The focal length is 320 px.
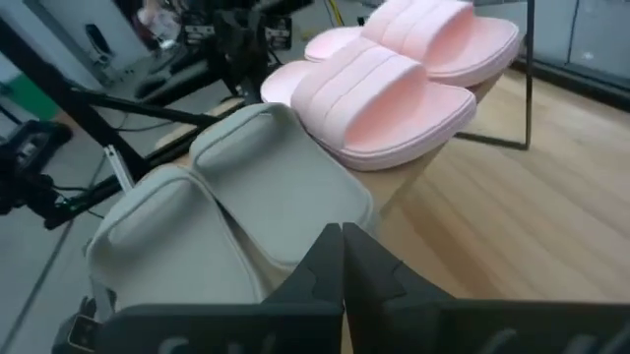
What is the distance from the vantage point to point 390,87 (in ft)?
0.778

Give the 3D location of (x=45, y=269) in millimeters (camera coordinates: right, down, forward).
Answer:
(-2110, 716, 2491)

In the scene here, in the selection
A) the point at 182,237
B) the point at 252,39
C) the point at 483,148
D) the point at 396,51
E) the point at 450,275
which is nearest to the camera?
the point at 182,237

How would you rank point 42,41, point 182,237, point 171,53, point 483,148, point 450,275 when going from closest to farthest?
point 182,237 < point 450,275 < point 483,148 < point 171,53 < point 42,41

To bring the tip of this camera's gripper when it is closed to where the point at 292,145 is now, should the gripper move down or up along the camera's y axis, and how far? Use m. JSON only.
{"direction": "up", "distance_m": 0.047}

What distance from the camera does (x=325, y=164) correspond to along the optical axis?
22.7 centimetres

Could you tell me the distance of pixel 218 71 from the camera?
1.047 meters

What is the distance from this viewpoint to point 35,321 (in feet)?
6.803

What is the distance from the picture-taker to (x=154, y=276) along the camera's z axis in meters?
0.227

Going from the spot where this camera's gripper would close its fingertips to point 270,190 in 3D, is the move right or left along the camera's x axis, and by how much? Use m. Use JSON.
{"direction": "left", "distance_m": 0.041}

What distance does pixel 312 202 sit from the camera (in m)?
0.205

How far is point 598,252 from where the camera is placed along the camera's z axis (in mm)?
275

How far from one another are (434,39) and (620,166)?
0.242m

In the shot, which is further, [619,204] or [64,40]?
[64,40]

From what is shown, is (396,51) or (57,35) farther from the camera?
(57,35)

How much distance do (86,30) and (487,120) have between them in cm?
727.5

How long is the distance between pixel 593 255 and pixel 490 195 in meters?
0.105

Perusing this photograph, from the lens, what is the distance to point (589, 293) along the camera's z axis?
0.847 ft

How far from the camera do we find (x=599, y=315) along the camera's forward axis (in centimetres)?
3.5

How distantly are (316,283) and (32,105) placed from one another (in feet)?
21.417

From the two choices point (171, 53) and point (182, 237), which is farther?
point (171, 53)

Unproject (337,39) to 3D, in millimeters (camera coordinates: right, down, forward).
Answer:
(30, -171, 388)

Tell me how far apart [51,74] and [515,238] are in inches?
31.81

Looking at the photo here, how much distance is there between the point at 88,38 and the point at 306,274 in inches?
294.15

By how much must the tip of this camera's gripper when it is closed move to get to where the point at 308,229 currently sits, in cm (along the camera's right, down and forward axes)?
(-1.3, 1.1, 7.9)

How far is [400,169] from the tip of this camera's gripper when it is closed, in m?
0.140

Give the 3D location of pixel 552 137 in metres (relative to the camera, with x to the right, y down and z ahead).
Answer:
(0.287, -0.051, 0.377)
